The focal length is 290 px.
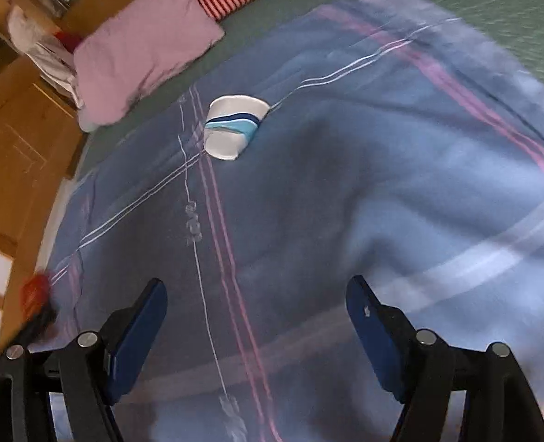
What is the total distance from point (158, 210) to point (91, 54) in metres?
0.754

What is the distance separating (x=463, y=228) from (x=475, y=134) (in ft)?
0.332

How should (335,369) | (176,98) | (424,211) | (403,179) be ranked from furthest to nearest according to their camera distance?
(176,98) > (403,179) > (424,211) > (335,369)

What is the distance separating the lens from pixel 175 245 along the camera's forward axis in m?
0.351

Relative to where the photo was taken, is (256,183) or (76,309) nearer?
(256,183)

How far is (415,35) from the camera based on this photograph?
312 mm

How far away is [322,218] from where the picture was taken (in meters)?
0.267

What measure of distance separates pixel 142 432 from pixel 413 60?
57.3 cm

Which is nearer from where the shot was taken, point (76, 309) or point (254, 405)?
point (254, 405)

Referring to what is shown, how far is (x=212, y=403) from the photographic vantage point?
22.9 centimetres

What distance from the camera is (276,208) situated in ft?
0.987

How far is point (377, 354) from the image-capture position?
8.5cm

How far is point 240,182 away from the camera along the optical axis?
347 millimetres

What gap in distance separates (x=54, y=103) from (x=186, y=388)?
1.088 m

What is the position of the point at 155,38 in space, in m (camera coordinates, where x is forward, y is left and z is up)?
(0.666, 0.341, 0.537)

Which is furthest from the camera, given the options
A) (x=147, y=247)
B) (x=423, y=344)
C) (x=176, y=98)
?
(x=176, y=98)

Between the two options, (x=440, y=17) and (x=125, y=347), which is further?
(x=440, y=17)

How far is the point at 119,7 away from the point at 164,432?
149.0 centimetres

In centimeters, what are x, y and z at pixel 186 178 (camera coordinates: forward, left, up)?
(40.9, 12.7, 6.2)

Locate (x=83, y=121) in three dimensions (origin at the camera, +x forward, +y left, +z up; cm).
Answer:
(83.4, 69.4, 35.9)

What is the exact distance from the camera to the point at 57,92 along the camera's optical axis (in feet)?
2.603

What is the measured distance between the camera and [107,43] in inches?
27.69

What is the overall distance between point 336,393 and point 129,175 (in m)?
0.521
